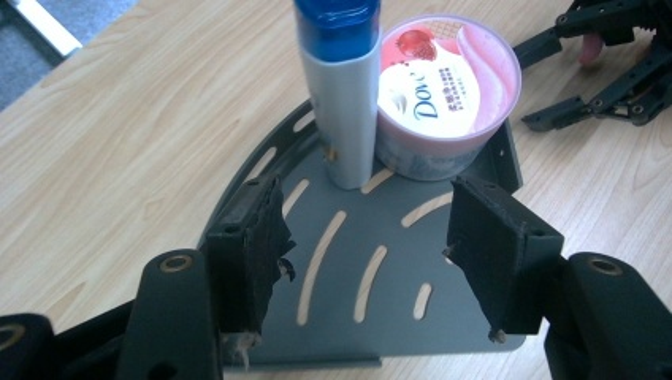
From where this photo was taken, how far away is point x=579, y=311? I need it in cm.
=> ~6.0 cm
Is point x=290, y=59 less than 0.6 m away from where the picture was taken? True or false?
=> true
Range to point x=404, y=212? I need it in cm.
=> ~26.2 cm
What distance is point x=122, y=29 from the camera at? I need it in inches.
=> ~13.7 in
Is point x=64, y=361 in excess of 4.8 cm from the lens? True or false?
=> true
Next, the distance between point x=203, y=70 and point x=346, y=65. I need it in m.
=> ~0.237 m
